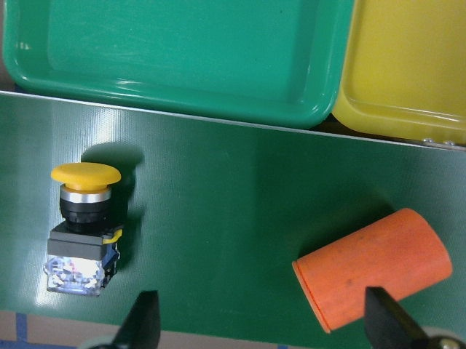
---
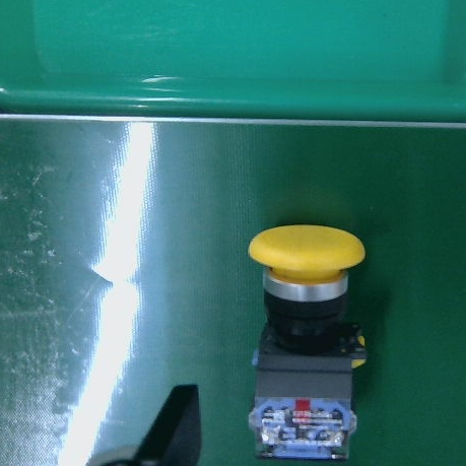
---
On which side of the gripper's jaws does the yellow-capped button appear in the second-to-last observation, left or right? left
